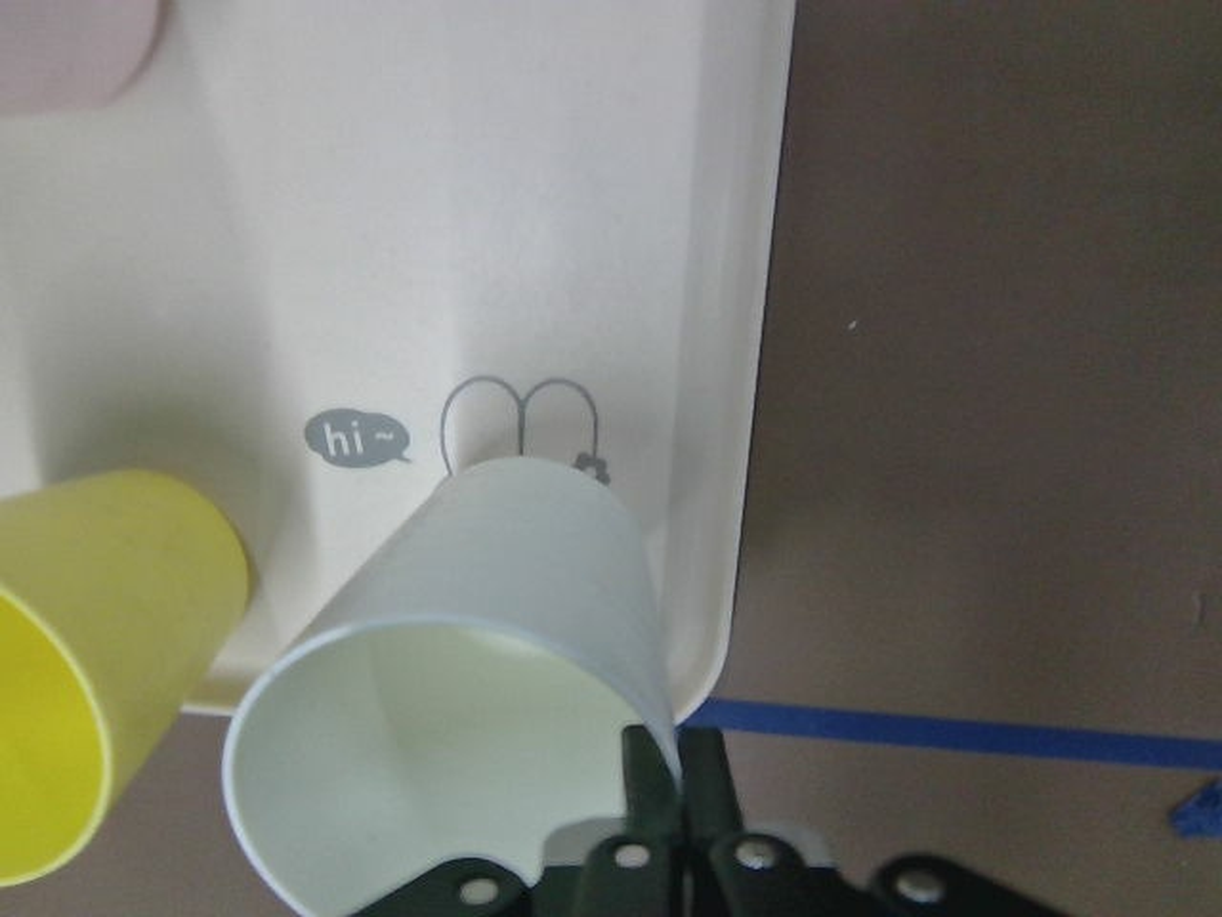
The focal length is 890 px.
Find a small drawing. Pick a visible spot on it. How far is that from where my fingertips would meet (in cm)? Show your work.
Where the fingertips would meet: at (684, 779), depth ≈ 16.0 cm
Small drawing: at (350, 438), depth ≈ 23.8 cm
Forward = object depth − fingertip depth = 23.8 − 16.0 = 7.8 cm
Right of the fingertips ≈ -8.4 cm
Down from the fingertips ≈ -6.4 cm
Total distance = √(forward² + right² + down²) = √(7.8² + (-8.4)² + (-6.4)²) = 13.1 cm
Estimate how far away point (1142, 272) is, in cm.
21.3
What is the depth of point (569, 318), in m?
0.22
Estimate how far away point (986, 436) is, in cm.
22.8
